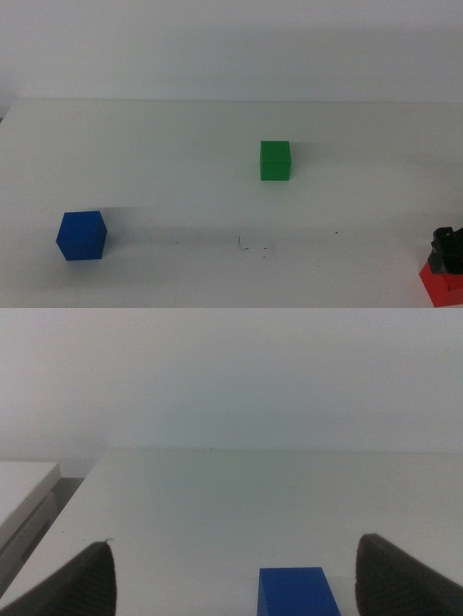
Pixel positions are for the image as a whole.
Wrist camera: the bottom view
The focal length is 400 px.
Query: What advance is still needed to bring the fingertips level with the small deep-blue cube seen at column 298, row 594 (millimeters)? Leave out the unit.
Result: 137
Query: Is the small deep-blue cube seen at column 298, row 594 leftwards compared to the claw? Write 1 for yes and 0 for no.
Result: 0
